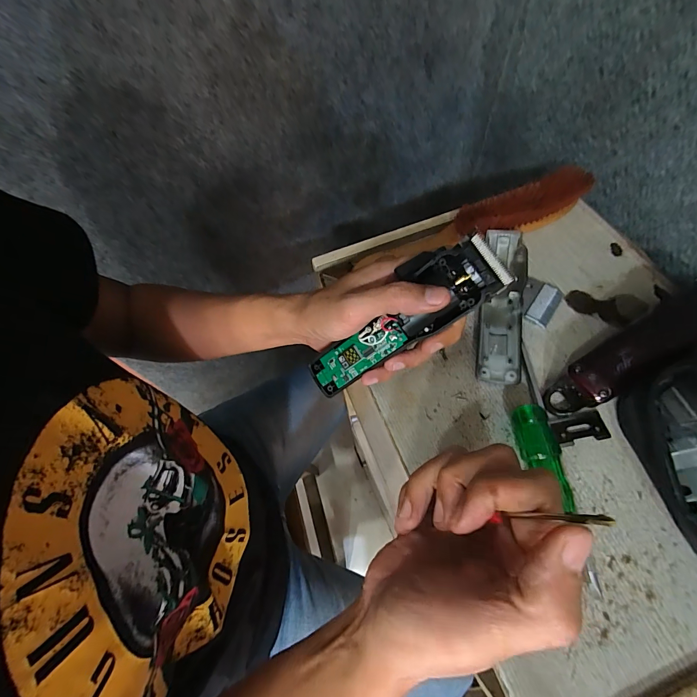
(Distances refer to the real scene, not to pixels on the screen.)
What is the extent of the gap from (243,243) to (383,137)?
273 mm

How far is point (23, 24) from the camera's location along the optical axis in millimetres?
292

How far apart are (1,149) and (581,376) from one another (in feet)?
1.918

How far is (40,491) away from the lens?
0.193m

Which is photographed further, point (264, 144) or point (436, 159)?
point (436, 159)

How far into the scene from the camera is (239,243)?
0.569 meters

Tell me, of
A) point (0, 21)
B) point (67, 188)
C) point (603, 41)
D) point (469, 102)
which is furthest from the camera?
point (469, 102)

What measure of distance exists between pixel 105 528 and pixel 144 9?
1.423ft

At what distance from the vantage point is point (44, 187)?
1.306ft

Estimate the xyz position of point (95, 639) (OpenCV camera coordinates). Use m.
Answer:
(-0.142, 0.163, 0.193)

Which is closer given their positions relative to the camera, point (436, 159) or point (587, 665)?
point (587, 665)

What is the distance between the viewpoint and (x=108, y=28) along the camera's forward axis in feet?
1.026

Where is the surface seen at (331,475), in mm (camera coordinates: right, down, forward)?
(-56, 409, 1118)

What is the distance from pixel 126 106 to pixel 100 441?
1.158 feet

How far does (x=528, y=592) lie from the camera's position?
12.1 centimetres

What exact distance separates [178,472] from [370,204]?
0.502 metres

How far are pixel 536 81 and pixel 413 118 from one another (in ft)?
0.540

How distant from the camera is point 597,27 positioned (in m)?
0.338

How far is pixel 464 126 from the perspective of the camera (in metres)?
0.556

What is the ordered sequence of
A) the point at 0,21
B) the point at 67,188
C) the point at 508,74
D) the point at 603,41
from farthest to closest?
the point at 508,74, the point at 67,188, the point at 603,41, the point at 0,21

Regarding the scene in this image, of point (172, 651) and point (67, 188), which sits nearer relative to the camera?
point (172, 651)

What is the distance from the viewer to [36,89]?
1.076 ft

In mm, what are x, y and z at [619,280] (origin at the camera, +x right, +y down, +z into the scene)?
(258, -65, 329)
